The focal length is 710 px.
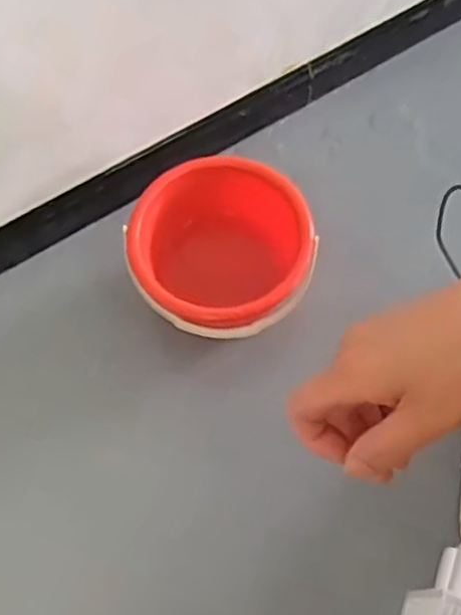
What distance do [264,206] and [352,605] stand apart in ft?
1.428

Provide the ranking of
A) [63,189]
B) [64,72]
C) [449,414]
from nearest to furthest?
1. [449,414]
2. [64,72]
3. [63,189]

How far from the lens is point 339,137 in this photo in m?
0.950

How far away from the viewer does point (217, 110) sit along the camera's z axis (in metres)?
0.860

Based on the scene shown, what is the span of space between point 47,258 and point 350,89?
1.544ft

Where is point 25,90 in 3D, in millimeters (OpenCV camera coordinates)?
(-200, -212, 674)

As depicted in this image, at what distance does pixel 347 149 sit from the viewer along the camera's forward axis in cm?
94.6

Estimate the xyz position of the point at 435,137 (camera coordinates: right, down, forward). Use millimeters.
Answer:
(308, -260, 1058)

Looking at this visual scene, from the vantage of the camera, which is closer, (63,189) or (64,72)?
(64,72)

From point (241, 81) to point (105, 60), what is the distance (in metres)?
0.197

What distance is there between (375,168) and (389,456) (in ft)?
2.122

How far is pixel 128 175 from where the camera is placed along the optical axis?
0.863 metres

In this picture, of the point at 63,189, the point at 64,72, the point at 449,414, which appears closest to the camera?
the point at 449,414

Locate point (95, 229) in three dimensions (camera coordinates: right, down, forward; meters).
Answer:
(-0.171, -0.102, 0.896)

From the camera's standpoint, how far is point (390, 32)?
3.069 feet

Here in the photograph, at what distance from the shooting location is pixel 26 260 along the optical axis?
0.872 metres

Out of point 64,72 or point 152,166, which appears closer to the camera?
point 64,72

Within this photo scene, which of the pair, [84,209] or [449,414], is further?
[84,209]

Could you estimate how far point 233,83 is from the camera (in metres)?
0.842

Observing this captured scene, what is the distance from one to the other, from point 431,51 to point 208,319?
0.552 meters

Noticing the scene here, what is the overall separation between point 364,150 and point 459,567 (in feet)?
1.773

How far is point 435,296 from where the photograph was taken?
365 mm

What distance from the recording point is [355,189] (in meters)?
0.923
